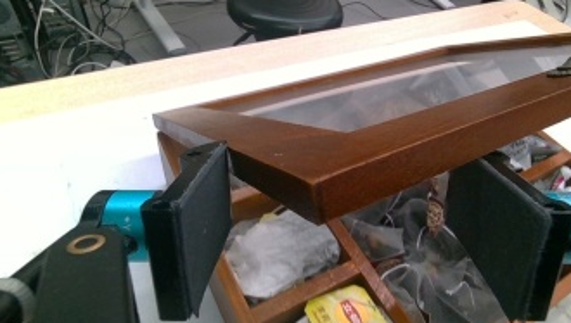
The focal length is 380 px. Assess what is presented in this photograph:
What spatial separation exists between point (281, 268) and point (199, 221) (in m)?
0.11

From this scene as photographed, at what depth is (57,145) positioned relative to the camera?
0.29 m

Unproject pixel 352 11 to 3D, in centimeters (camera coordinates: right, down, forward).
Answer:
(35.0, -78.4, 194.2)

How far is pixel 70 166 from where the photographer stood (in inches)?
10.87

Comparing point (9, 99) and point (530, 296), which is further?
point (9, 99)

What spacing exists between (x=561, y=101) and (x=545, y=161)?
7.46 inches

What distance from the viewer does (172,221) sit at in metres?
0.07

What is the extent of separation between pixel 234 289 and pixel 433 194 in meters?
0.13

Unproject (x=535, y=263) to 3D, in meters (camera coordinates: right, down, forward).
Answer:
(0.046, 0.019, 0.065)

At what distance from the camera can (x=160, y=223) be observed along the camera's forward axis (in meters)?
0.07

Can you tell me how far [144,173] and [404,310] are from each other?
0.20m

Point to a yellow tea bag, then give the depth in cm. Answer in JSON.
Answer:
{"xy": [338, 320], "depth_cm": 16.6}

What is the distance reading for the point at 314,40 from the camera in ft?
1.50

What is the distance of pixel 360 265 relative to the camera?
18.6 cm

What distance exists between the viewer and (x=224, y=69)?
39.8 cm

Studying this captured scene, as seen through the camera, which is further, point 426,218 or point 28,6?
point 28,6

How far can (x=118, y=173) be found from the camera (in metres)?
0.28

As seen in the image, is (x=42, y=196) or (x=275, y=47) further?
(x=275, y=47)
